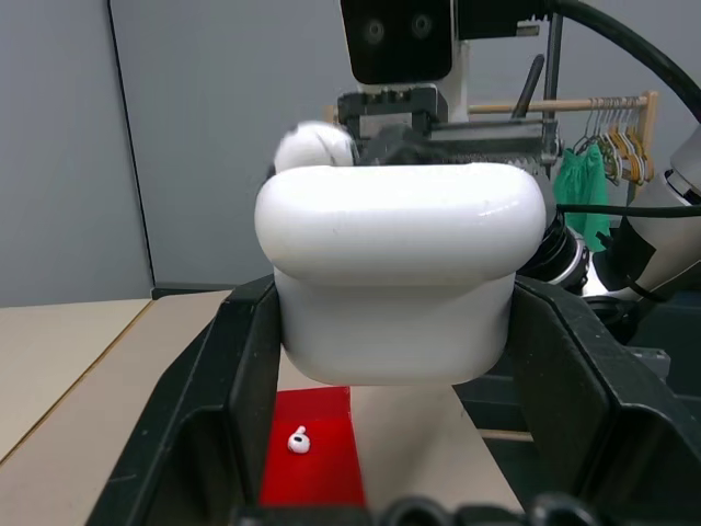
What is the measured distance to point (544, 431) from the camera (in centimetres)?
7.3

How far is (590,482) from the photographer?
63mm

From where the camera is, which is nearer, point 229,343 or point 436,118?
point 229,343

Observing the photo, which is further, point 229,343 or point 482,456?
point 482,456

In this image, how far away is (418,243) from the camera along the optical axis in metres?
0.072

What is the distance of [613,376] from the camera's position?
0.061 meters

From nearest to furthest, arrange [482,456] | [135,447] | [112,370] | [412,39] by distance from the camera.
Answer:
[135,447], [412,39], [482,456], [112,370]

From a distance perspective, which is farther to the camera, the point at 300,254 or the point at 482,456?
the point at 482,456

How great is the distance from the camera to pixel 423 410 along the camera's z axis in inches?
14.39

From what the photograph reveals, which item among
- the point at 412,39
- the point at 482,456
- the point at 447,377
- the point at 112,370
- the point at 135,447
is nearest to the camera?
the point at 135,447

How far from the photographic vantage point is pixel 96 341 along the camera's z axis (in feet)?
1.806

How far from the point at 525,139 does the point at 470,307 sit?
7.8 cm

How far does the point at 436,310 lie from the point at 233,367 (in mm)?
40

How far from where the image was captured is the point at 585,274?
0.990 feet

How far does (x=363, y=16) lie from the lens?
0.153 meters

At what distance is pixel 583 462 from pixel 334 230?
0.052 metres

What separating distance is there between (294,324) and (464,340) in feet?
0.116

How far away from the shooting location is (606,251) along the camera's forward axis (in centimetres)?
32.2

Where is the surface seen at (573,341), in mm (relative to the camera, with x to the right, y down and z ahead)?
(35, 12, 68)

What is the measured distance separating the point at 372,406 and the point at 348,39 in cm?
30.3

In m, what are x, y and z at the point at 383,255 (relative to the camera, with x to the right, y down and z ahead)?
(0.006, -0.001, 0.073)

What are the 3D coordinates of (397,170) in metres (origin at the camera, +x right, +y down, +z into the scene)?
(0.008, -0.017, 0.077)
